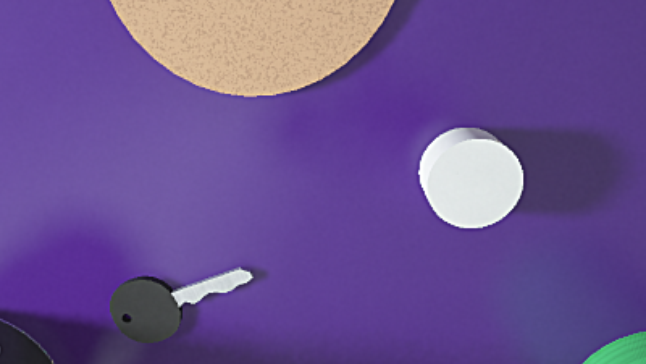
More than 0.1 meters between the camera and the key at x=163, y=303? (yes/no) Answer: yes
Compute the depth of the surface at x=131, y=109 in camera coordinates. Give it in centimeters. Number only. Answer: 19.2
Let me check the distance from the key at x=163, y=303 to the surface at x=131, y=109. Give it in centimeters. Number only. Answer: 7.4
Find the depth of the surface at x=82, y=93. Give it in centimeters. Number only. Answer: 19.1
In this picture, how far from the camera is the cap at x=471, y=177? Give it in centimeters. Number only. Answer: 18.0
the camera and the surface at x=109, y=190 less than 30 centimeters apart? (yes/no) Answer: yes
